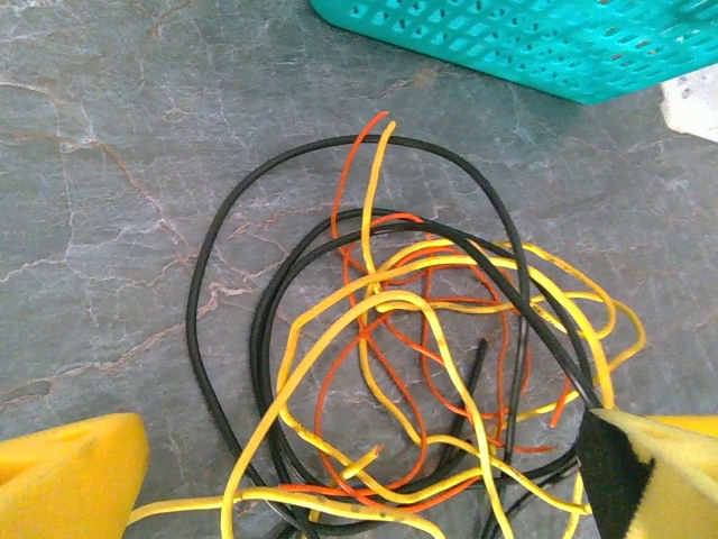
* **gripper translation to the teal basket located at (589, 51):** 11 centimetres to the right; 8 centimetres up; 17 centimetres forward
